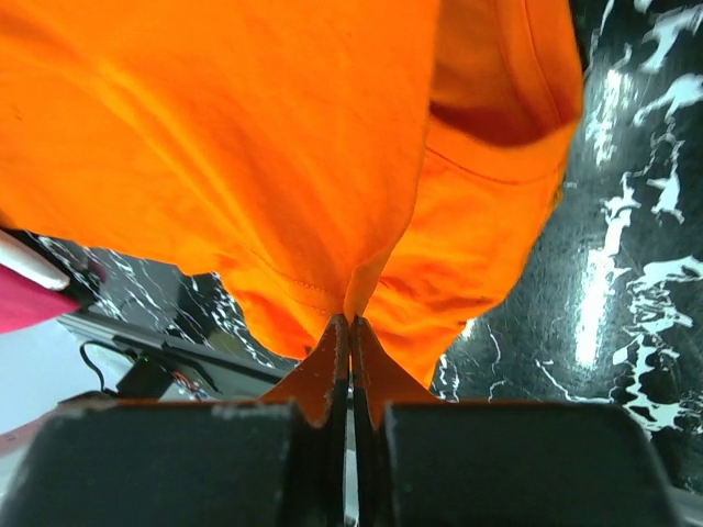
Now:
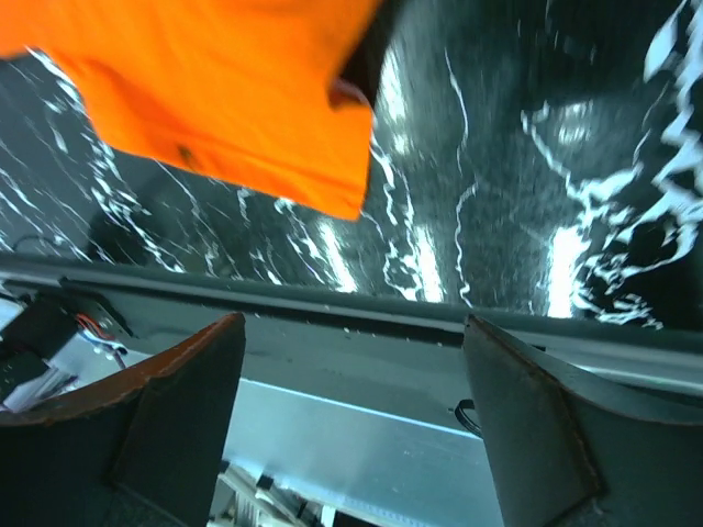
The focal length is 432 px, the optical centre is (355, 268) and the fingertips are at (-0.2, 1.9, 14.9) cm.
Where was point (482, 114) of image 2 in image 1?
[510, 353]
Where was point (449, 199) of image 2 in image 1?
[485, 382]
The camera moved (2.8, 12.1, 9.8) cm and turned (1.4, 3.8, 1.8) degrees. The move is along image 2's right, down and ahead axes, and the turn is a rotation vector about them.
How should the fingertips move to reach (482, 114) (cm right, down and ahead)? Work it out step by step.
In image 1: (510, 353)
Lens distortion: small
With the camera's turn undone = (510, 353) rotated by (-1.4, -3.8, -1.8) degrees = (482, 358)
Disparity in y = 358 - 114 = 244 px
Pixels from centre = 358 - 268 = 90 px
Depth = (focal length * move down - pixels from centre * move ahead) / disparity = (432 * 12.1 - 90 * 9.8) / 244 = (5227.2 - 882) / 244 = 4345.2 / 244 = 17.8 cm
Right of the camera = (x - centre x) * depth / focal length = (482 - 355) * 17.8 / 432 = 5.2 cm
Down from the camera = (y - centre y) * depth / focal length = (114 - 268) * 17.8 / 432 = -6.3 cm
Offset = (right, down, depth) - fingertips = (5.2, -6.3, 17.8) - (-0.2, 1.9, 14.9) = (5.4, -8.2, 2.9) cm
Between the fingers? no
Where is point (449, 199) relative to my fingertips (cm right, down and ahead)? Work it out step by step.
In image 1: (485, 382)
Lens distortion: small
With the camera's turn undone = (485, 382) rotated by (-1.4, -3.8, -1.8) degrees = (459, 388)
Disparity in y = 388 - 199 = 189 px
Pixels from centre = 388 - 268 = 120 px
Depth = (focal length * move down - pixels from centre * move ahead) / disparity = (432 * 12.1 - 120 * 9.8) / 189 = (5227.2 - 1176) / 189 = 4051.2 / 189 = 21.4 cm
Right of the camera = (x - centre x) * depth / focal length = (449 - 355) * 21.4 / 432 = 4.7 cm
Down from the camera = (y - centre y) * depth / focal length = (199 - 268) * 21.4 / 432 = -3.4 cm
Offset = (right, down, depth) - fingertips = (4.7, -3.4, 21.4) - (-0.2, 1.9, 14.9) = (4.9, -5.3, 6.5) cm
Between the fingers? no
